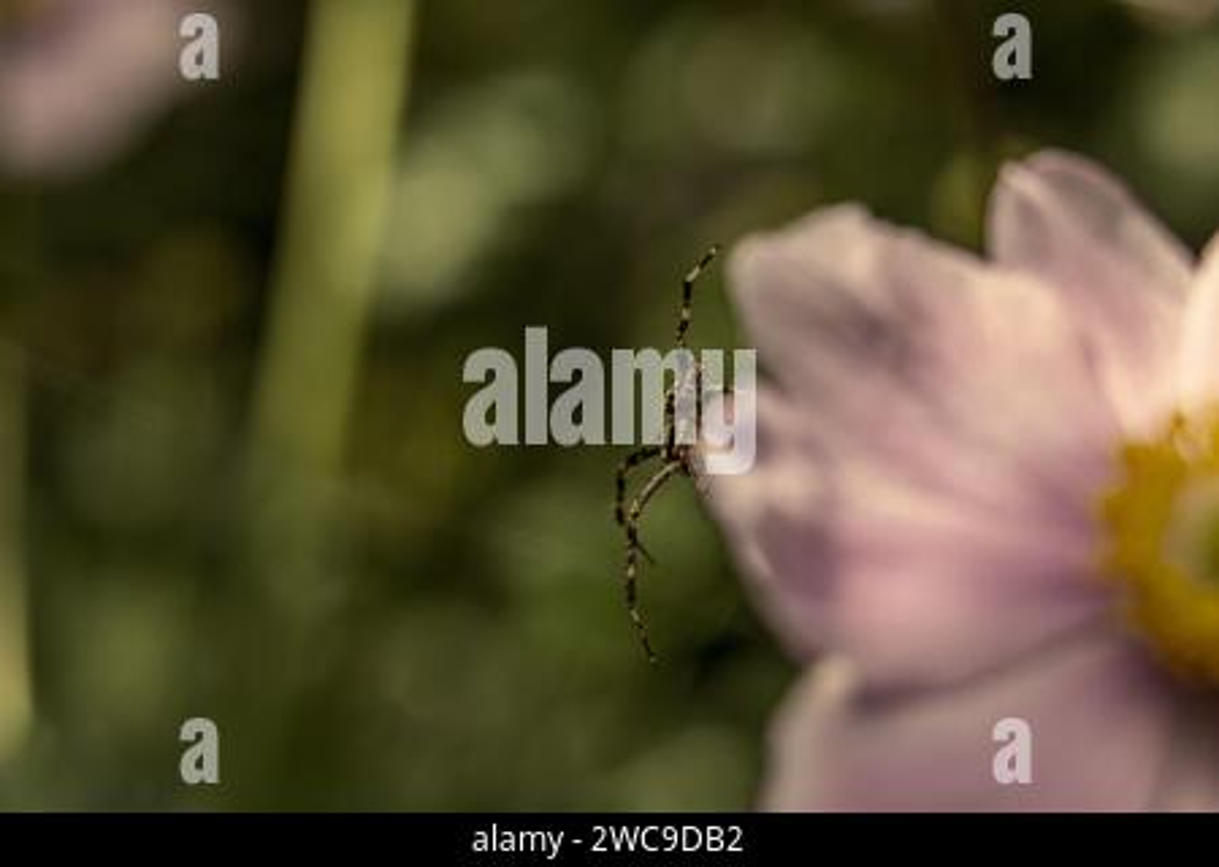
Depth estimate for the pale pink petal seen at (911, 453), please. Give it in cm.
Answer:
21.0
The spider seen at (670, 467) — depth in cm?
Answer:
22.6
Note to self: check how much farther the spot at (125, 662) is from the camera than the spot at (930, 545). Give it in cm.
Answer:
5.2
